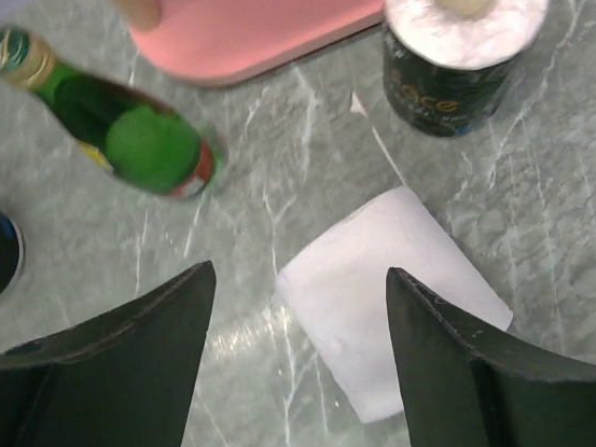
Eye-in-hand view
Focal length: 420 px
The 3D distance between the spot at (220, 357) and the green bottle seen at (135, 125) comes to 7.5 inches.
Looking through the camera, the spot at (75, 44) is about 17.3 inches away.
In this image, the depth of the green bottle seen at (135, 125) is roughly 11.0 inches.
The depth at the spot at (349, 88) is 14.5 inches.
Measured from the camera, the spot at (549, 107) is 13.0 inches away.
